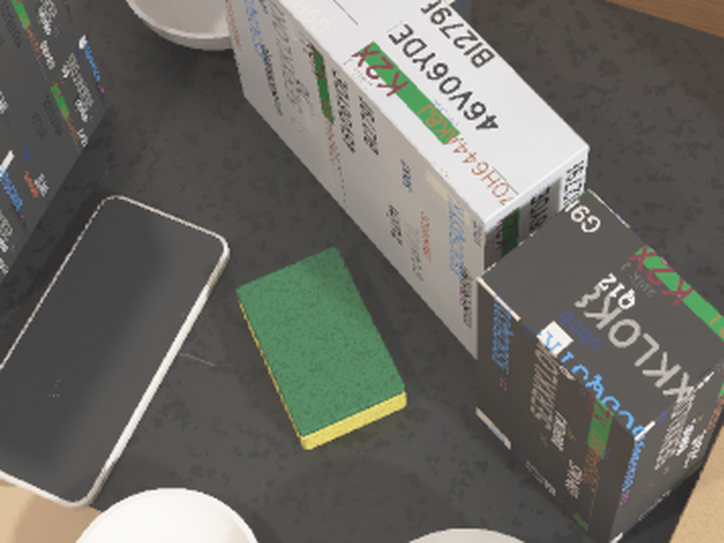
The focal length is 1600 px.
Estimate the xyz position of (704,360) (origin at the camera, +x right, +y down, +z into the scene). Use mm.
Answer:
(137, 36, 635)

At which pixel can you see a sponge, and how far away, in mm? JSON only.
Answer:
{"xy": [322, 348], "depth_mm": 795}

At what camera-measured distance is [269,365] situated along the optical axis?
794 mm

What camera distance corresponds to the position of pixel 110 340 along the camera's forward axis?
0.824 meters

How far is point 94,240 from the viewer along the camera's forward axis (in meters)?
0.849

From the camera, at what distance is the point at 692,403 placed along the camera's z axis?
0.651 meters

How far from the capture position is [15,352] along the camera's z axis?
2.704 ft

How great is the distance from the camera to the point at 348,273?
81.2cm

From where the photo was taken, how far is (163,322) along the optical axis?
826mm

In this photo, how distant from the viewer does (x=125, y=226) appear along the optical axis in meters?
0.851
